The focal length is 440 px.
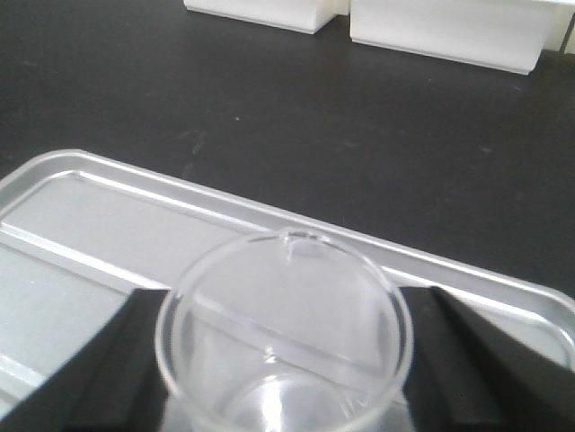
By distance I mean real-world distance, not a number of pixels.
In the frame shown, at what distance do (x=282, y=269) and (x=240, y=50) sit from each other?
0.253 meters

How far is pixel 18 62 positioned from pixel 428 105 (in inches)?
11.13

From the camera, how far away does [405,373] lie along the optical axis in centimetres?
9.0

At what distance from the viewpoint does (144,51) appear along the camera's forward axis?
333mm

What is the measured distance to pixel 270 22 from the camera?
34.8 centimetres

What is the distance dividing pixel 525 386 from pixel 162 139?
8.38 inches

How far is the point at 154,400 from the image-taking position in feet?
0.276

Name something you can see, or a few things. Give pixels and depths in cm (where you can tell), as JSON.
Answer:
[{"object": "silver tray", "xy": [82, 211], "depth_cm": 19.0}, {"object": "small clear beaker", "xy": [285, 319]}]

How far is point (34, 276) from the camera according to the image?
0.164 m

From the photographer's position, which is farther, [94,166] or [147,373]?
[94,166]

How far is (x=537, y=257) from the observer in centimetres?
18.4

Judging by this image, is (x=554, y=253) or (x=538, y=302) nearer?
(x=538, y=302)

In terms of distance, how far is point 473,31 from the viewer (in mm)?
279

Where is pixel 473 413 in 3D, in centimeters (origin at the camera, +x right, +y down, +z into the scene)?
(3.1, 3.5, 7.5)

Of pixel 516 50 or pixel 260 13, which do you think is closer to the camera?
pixel 516 50

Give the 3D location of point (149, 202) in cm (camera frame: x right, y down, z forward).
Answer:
(-6.0, 0.0, 19.5)

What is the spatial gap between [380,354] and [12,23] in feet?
1.362

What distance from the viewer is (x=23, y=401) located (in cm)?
7.3
